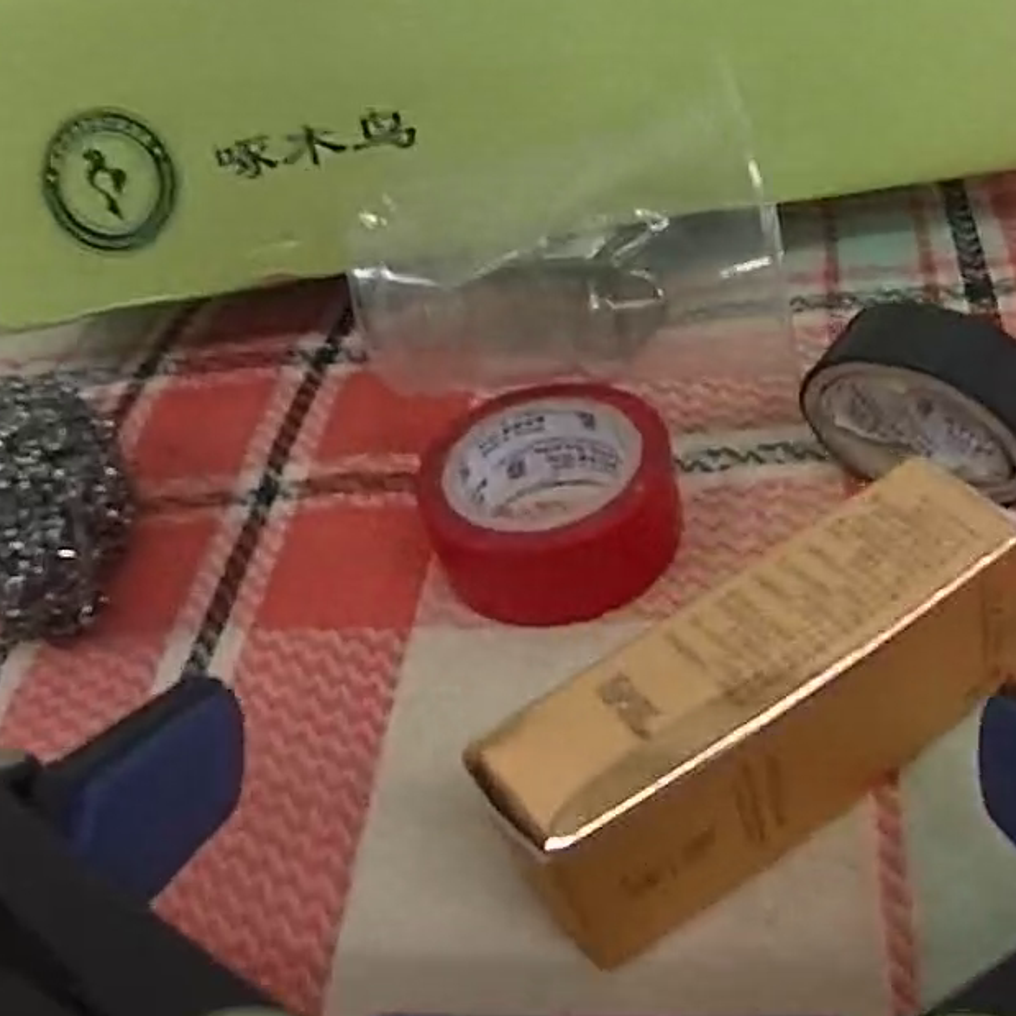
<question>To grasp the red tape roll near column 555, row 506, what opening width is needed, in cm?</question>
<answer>~4.4 centimeters.</answer>
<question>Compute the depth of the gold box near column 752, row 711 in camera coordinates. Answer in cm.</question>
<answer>~15.0 centimeters.</answer>
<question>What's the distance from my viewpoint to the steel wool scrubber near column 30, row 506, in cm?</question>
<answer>~21.3 centimeters.</answer>
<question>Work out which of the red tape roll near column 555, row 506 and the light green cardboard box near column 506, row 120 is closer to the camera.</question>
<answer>The red tape roll.</answer>
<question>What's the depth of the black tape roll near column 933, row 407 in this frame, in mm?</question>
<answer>~208 millimeters.</answer>
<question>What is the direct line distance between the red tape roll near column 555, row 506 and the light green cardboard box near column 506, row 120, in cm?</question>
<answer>~9.5 centimeters.</answer>
